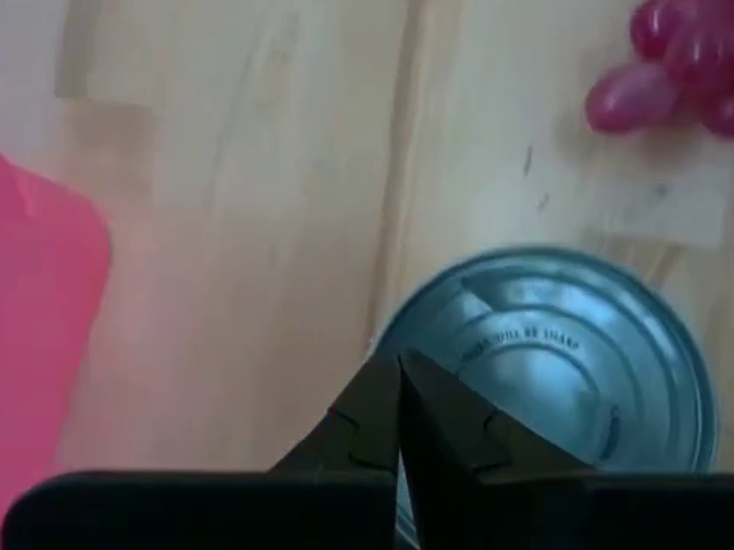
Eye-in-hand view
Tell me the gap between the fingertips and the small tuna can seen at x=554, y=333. Measured from the fingertips, the small tuna can seen at x=554, y=333 is 4.1 cm away.
